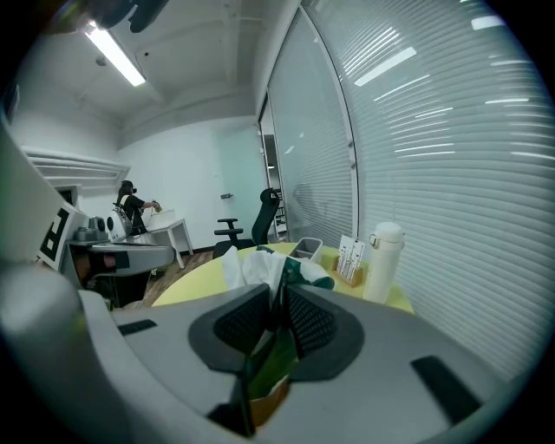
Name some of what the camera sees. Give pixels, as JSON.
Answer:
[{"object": "tissue", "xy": [250, 267]}]

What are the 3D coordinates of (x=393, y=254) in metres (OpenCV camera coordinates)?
(0.218, 0.068, 0.198)

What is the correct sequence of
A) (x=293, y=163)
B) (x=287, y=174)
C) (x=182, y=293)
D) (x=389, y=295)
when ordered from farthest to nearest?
1. (x=287, y=174)
2. (x=293, y=163)
3. (x=182, y=293)
4. (x=389, y=295)

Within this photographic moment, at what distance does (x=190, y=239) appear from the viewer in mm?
2005

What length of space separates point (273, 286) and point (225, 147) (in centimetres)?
239.8

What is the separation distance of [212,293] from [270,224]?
2.820ft

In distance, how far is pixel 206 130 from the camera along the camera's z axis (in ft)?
5.917

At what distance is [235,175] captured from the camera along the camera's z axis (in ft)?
6.736

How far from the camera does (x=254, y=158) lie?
2.093 meters

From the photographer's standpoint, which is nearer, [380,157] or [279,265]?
[279,265]

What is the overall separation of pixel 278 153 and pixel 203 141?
1.472 meters

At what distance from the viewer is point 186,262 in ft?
5.839

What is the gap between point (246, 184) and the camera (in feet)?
6.961

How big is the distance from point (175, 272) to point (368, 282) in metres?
2.198

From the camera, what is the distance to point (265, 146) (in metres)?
2.153

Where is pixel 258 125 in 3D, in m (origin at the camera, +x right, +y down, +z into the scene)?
(-0.364, -1.672, 2.017)

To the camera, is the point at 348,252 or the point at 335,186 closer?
the point at 348,252

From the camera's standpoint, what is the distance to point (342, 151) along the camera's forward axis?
0.537 meters
